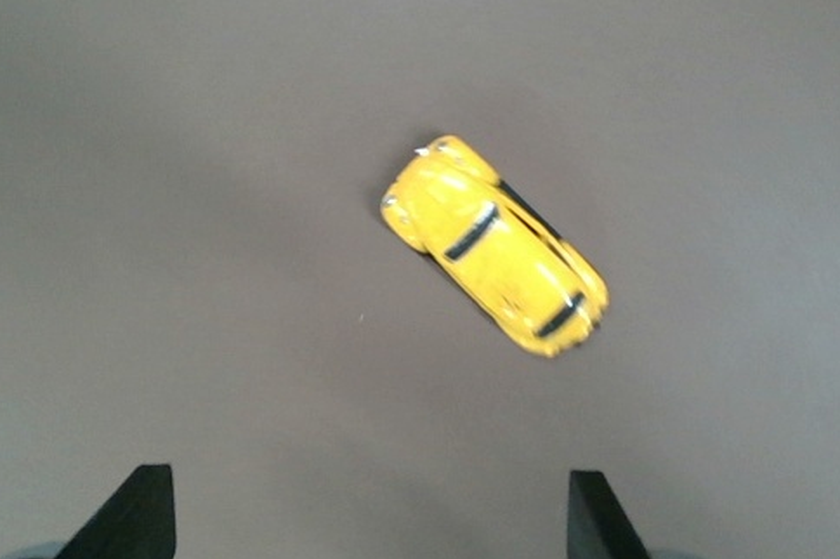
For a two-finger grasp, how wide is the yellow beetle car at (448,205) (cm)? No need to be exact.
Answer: 4 cm
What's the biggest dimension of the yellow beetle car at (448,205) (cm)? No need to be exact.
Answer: 10 cm
